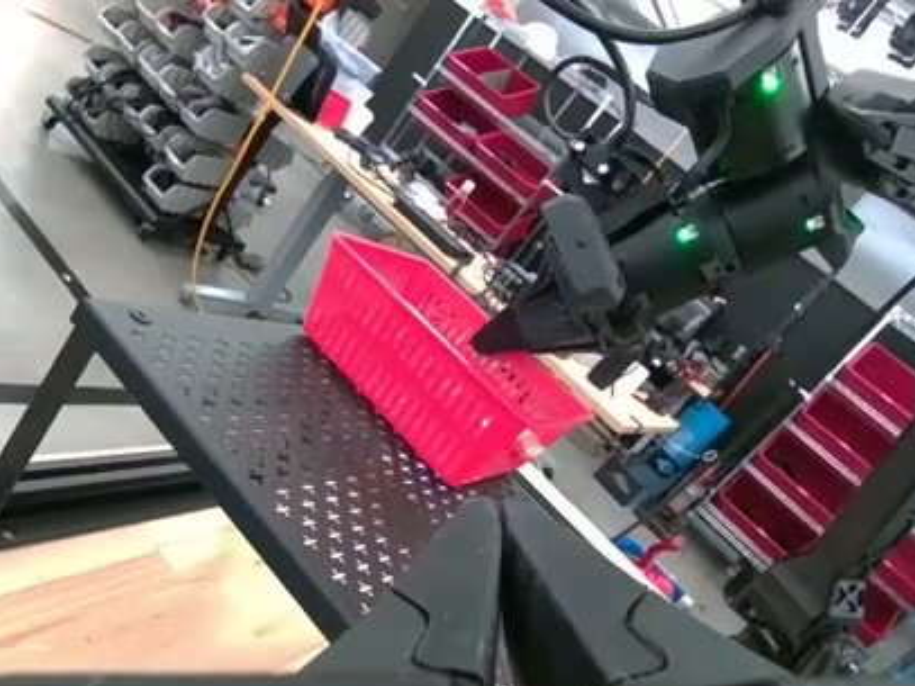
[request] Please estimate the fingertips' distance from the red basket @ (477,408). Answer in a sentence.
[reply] The gap between the jaw tips and the red basket @ (477,408) is about 242 millimeters.
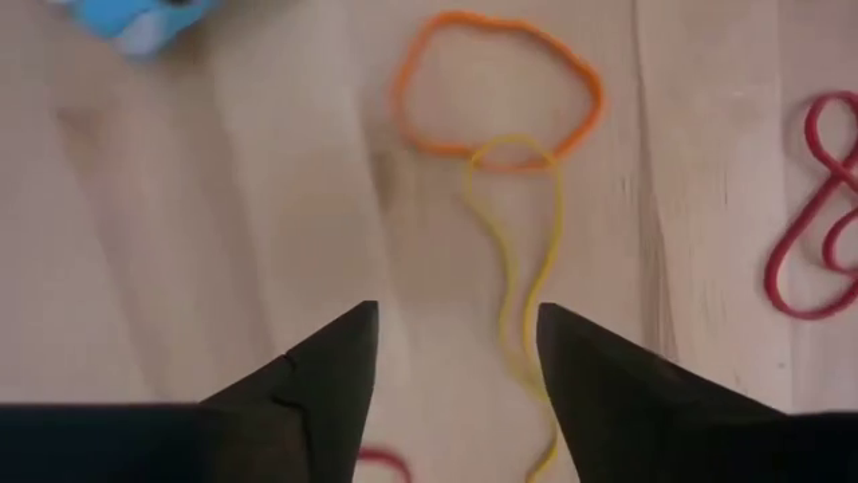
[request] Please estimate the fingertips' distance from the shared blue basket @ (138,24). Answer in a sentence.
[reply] The gap between the jaw tips and the shared blue basket is about 115 millimeters.
